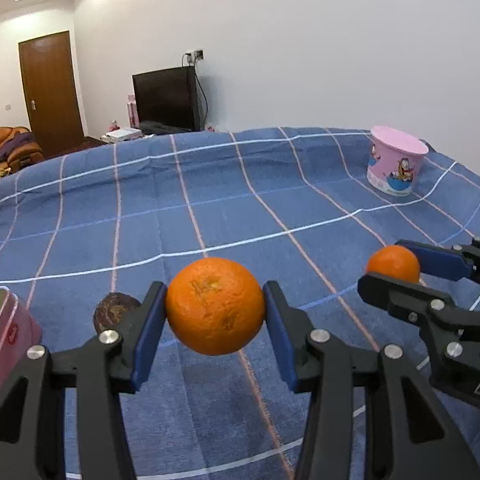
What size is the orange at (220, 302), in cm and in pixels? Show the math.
True span ~ 4.3 cm
Endpoints: (176, 337), (253, 276)
Span in pixels = sqrt((253 - 176)**2 + (337 - 276)**2) = 98 px
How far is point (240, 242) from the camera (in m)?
0.251
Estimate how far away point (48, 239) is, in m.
0.268
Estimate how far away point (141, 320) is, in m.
0.088
